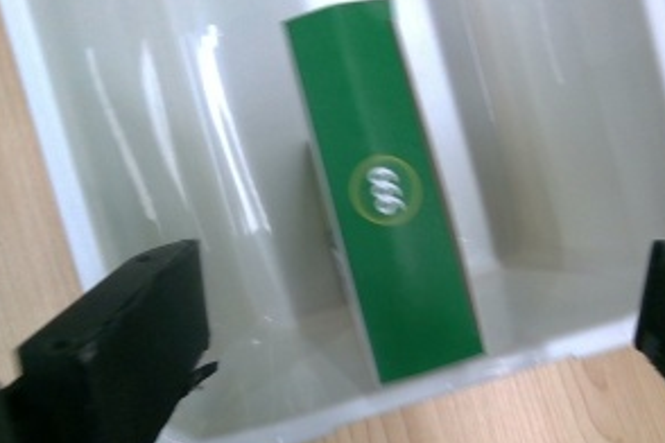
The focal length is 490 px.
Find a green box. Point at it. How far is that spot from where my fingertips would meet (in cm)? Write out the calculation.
Where the fingertips would meet: at (419, 272), depth ≈ 11.2 cm
Green box: at (412, 261), depth ≈ 12.6 cm
Forward = object depth − fingertip depth = 12.6 − 11.2 = 1.4 cm
Right of the fingertips ≈ -0.1 cm
Down from the fingertips ≈ -0.2 cm
Total distance = √(forward² + right² + down²) = √(1.4² + (-0.1)² + (-0.2)²) = 1.4 cm
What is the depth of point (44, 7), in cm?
13.5
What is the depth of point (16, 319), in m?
0.25
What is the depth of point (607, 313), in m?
0.15
